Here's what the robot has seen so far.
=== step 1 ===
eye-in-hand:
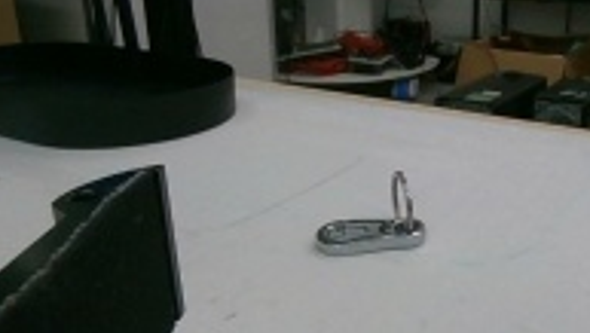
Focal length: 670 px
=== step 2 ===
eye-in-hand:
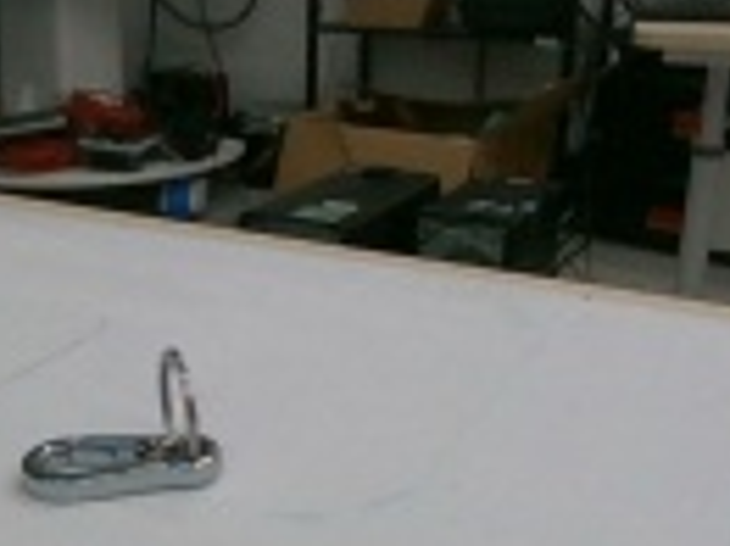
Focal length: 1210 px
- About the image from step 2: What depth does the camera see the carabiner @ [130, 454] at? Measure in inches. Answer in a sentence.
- The range from the camera to the carabiner @ [130, 454] is 11.5in.
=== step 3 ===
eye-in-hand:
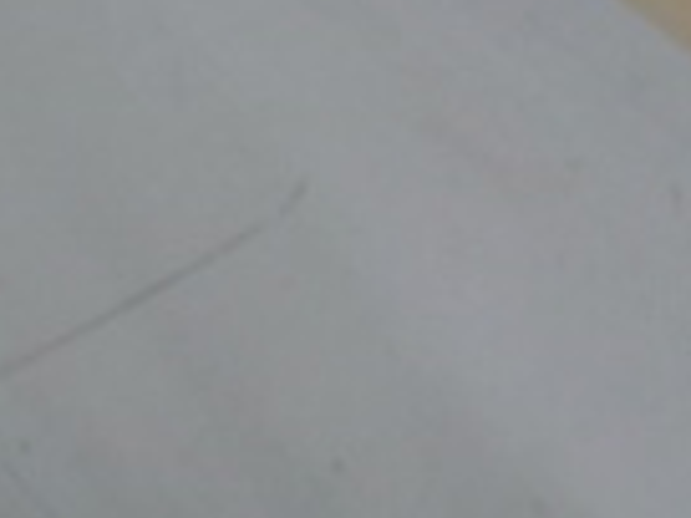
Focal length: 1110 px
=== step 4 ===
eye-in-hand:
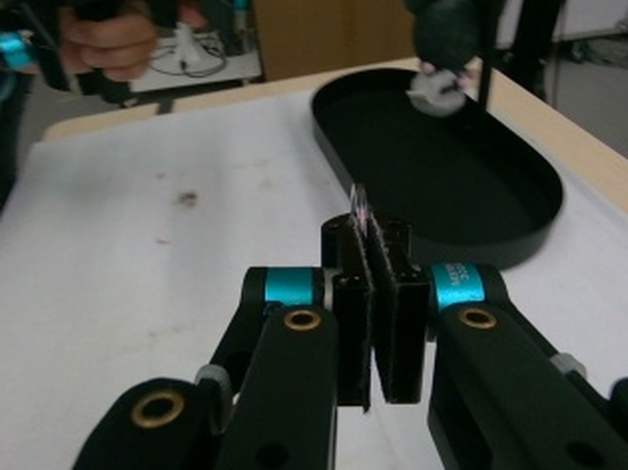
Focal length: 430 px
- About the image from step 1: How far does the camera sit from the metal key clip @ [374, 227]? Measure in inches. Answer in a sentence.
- Seen from the camera, the metal key clip @ [374, 227] lies at a depth of 11.7in.
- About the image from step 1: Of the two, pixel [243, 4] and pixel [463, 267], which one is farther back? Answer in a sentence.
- Of pixel [243, 4] and pixel [463, 267], the one farther from the camera is pixel [243, 4].
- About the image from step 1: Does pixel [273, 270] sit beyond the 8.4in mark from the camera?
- Yes
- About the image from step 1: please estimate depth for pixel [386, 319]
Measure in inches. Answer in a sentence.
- Pixel [386, 319] sits 9.4in from the camera.
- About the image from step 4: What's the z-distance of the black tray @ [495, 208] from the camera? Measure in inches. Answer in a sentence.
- Relative to the camera, the black tray @ [495, 208] sits at a depth of 13.8in.
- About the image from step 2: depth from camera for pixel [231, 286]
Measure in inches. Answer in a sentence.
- The camera sees pixel [231, 286] at a depth of 17.3in.
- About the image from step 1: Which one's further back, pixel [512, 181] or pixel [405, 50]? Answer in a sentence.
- As for pixel [512, 181] and pixel [405, 50], the farther away is pixel [405, 50].
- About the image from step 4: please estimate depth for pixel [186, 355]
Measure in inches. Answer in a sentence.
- The depth of pixel [186, 355] is 10.7in.
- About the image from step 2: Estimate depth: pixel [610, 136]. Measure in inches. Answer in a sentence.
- In camera coordinates, pixel [610, 136] has a depth of 117.4in.
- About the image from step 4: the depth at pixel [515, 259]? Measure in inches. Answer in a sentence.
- Pixel [515, 259] lies at roughly 11.7in from the camera.
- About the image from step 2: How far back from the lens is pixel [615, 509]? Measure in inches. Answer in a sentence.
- Relative to the camera, pixel [615, 509] sits at a depth of 11.3in.
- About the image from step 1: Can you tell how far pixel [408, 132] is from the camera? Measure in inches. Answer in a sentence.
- The camera sees pixel [408, 132] at a depth of 17.7in.
